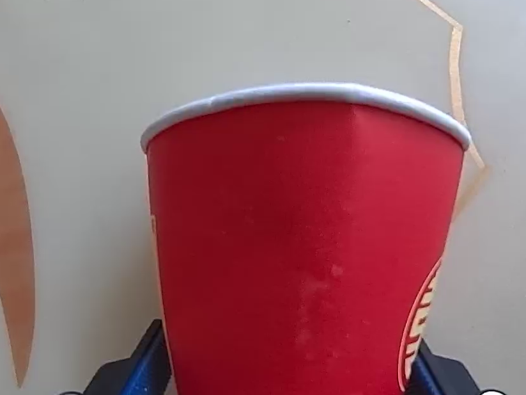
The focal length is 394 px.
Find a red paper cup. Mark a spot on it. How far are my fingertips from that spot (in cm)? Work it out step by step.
Where the fingertips would meet: at (283, 330), depth ≈ 13.1 cm
Red paper cup: at (298, 297), depth ≈ 7.1 cm
Forward = object depth − fingertip depth = 7.1 − 13.1 = -6.0 cm
Right of the fingertips ≈ 0.3 cm
Down from the fingertips ≈ -2.2 cm
Distance = √(forward² + right² + down²) = √((-6.0)² + 0.3² + (-2.2)²) = 6.4 cm
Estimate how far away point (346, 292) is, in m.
0.072
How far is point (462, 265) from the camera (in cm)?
13.4
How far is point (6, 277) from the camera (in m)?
0.144
